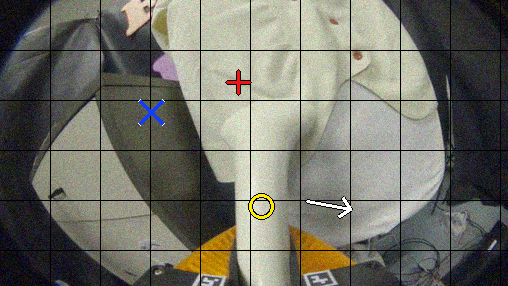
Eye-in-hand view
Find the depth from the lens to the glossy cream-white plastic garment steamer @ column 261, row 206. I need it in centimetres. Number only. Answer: 10.9
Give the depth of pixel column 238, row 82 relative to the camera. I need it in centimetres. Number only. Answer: 24.5
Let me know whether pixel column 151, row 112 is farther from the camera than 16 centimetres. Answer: yes
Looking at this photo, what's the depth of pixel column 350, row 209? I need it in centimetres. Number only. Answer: 24.4
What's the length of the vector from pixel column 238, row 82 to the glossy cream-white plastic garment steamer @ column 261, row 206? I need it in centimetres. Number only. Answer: 19.7
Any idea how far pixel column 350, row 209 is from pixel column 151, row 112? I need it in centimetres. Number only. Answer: 31.6
